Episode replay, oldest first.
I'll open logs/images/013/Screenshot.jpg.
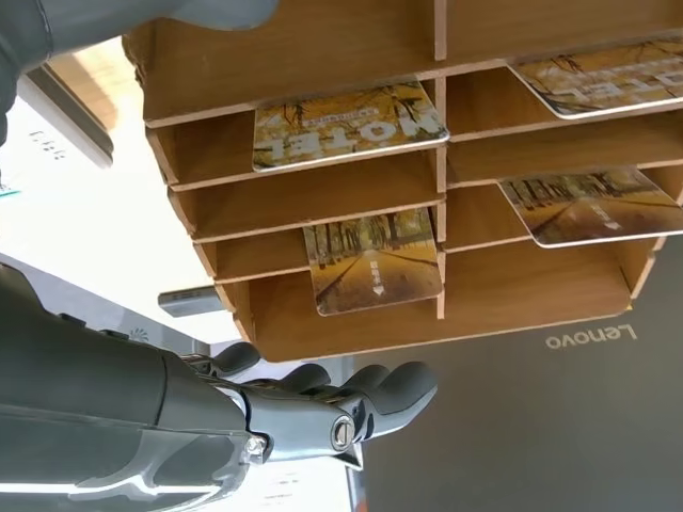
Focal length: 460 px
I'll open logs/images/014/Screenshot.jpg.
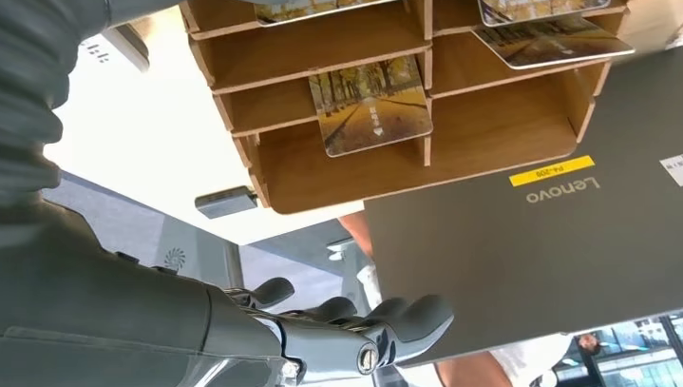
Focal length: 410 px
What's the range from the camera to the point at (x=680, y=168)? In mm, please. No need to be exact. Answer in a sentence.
The depth is 347 mm.
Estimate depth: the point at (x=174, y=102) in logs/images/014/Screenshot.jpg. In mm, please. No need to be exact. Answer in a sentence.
The point at (x=174, y=102) in logs/images/014/Screenshot.jpg sits about 356 mm away.
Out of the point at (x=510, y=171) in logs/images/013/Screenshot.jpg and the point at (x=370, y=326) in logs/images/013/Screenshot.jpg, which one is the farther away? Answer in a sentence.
The point at (x=370, y=326) in logs/images/013/Screenshot.jpg is further.
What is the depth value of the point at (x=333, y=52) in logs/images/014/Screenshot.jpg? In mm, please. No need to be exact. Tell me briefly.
About 192 mm.
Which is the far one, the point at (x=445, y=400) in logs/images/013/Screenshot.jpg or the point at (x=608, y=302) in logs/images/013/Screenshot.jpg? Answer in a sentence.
The point at (x=445, y=400) in logs/images/013/Screenshot.jpg is deeper.
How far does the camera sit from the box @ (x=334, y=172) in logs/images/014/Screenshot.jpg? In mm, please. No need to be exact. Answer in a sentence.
It's about 273 mm away.
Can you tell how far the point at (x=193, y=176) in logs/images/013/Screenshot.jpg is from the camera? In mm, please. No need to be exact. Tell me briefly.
Roughly 175 mm from the viewpoint.
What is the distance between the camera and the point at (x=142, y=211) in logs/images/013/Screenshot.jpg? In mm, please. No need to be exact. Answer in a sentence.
It's roughly 356 mm from the lens.
